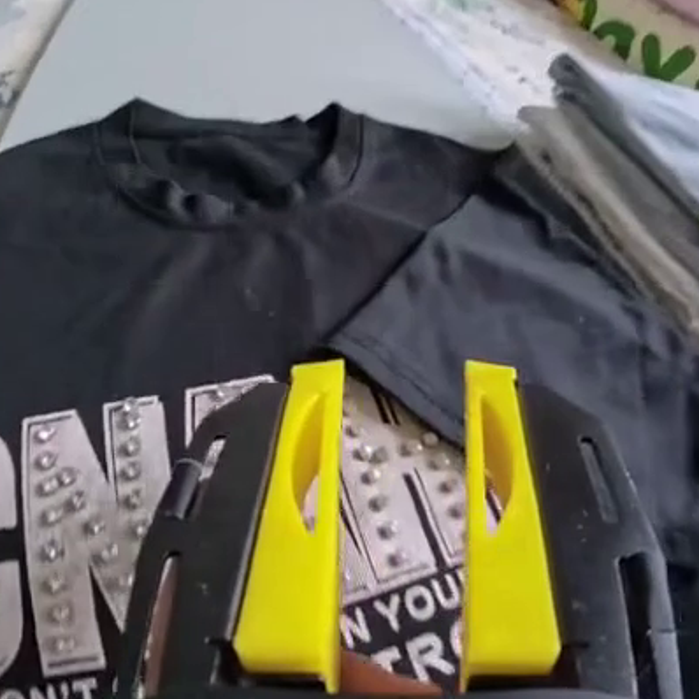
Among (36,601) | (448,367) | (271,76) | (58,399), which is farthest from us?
(271,76)

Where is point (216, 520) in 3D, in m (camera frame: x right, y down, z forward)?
(-0.023, 0.029, 0.080)

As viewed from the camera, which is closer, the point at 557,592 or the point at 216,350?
the point at 557,592

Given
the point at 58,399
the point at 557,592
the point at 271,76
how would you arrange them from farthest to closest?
the point at 271,76, the point at 58,399, the point at 557,592

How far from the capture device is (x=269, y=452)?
0.306 ft

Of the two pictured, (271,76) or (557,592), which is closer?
(557,592)

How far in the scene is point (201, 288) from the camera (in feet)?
0.849

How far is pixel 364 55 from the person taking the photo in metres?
0.513

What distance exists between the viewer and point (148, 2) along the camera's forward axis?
1.700ft

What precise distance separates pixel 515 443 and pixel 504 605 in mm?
34

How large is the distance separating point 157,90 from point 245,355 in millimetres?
291

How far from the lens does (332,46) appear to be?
1.680 ft

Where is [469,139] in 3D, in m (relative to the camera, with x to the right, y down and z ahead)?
(0.110, -0.199, 0.431)

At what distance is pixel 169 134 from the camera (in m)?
0.331

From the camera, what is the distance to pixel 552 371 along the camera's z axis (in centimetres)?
26.8

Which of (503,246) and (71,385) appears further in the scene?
(503,246)

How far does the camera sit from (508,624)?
6.1cm

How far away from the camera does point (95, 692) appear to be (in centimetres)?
14.0

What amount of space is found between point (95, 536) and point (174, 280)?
0.454 ft

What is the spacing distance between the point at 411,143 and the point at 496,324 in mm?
198

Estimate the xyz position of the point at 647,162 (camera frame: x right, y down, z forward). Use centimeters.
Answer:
(25.4, -16.5, 35.9)

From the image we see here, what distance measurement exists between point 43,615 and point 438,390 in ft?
0.665

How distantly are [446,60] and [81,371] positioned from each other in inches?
23.10
